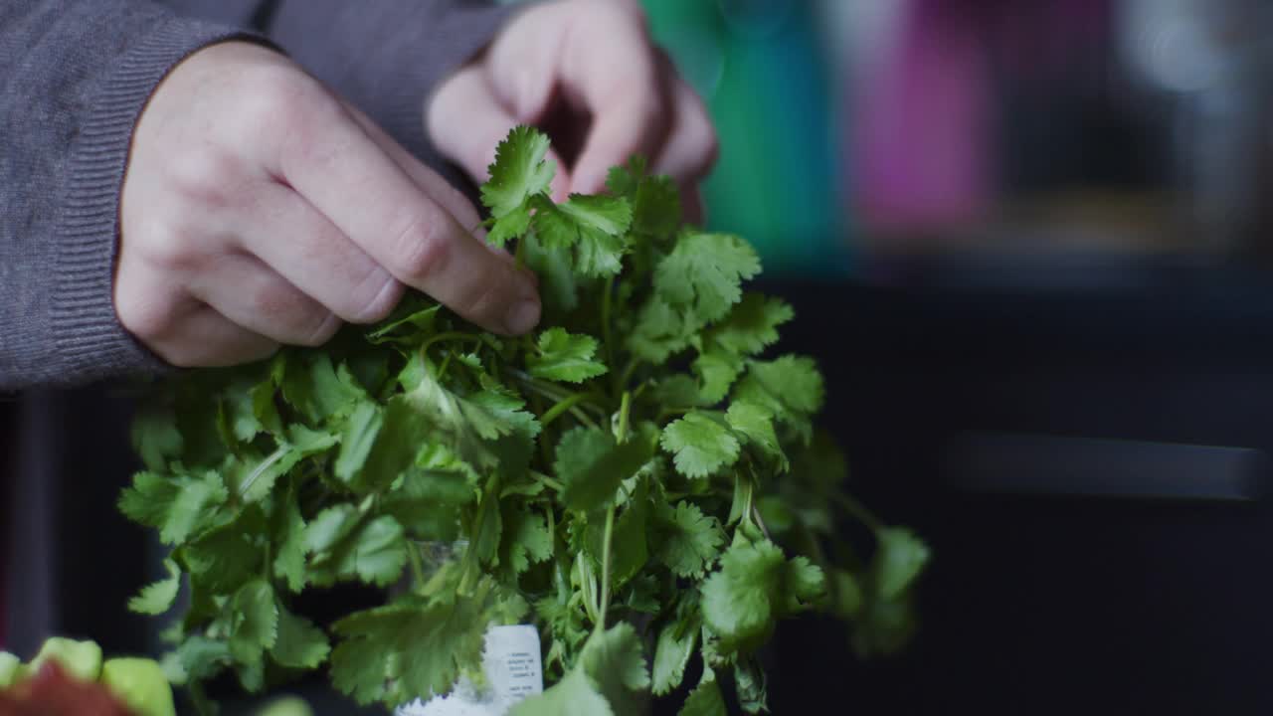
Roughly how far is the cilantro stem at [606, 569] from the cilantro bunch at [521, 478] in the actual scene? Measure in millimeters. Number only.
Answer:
39
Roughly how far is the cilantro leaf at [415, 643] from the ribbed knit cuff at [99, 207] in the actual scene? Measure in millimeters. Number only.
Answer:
152
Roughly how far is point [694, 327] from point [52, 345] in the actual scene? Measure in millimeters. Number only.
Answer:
189
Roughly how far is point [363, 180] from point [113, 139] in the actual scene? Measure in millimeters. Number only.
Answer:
76
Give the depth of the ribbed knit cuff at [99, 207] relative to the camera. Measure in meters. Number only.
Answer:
0.434
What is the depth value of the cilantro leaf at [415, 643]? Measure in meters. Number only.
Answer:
0.413
